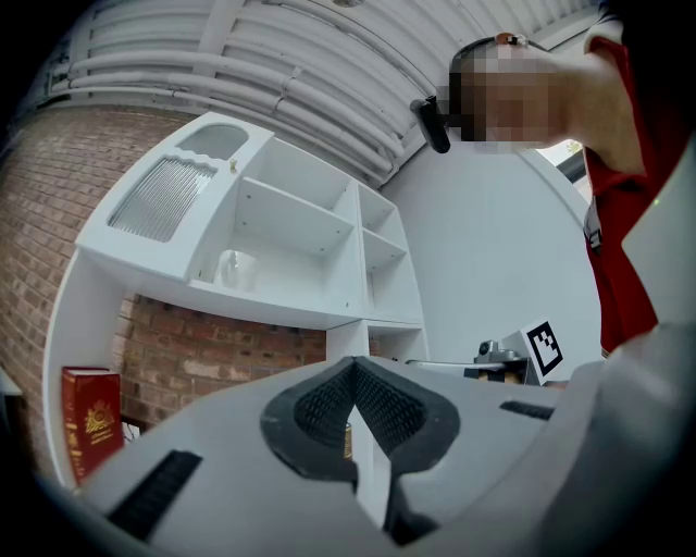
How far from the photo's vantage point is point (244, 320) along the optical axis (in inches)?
20.03

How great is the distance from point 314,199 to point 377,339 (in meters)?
0.755

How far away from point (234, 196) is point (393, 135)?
1.549 metres

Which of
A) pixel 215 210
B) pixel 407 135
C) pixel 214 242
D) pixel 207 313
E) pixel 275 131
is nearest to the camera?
pixel 215 210

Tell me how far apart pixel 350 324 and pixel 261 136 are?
2.376 feet

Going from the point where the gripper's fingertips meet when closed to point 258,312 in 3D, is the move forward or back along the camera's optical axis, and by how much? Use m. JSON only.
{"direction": "forward", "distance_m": 0.267}

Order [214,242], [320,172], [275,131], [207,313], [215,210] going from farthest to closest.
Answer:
1. [275,131]
2. [320,172]
3. [207,313]
4. [214,242]
5. [215,210]

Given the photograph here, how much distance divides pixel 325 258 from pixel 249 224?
331 mm

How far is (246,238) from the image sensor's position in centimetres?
55.3

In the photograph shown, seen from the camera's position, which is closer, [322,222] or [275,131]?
[322,222]

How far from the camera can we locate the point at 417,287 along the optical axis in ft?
2.117

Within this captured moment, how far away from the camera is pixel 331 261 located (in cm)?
65.2

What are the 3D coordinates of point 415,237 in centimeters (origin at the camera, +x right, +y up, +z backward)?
(49.4, 29.0, -113.1)

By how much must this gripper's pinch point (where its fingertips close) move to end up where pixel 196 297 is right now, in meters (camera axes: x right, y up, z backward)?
(-0.341, 0.009, -0.172)

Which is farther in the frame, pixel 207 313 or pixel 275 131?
pixel 275 131

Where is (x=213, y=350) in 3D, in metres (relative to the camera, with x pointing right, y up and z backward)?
(-0.435, -0.238, -0.416)

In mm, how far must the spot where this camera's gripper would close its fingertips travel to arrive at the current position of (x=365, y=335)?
323

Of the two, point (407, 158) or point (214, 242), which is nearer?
point (214, 242)

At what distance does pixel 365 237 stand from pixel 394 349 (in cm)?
46.4

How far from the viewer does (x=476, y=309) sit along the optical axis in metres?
0.717

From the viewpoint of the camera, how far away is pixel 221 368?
1.341ft

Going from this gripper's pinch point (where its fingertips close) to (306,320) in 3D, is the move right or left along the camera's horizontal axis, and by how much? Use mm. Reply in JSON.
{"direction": "left", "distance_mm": 129}

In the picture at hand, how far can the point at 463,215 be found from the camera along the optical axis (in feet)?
2.826

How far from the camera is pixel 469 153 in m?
0.849

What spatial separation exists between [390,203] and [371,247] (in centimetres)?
34.3

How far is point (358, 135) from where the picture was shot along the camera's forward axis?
1185 millimetres

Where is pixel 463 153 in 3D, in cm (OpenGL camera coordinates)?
(84.6, 90.6, -88.5)
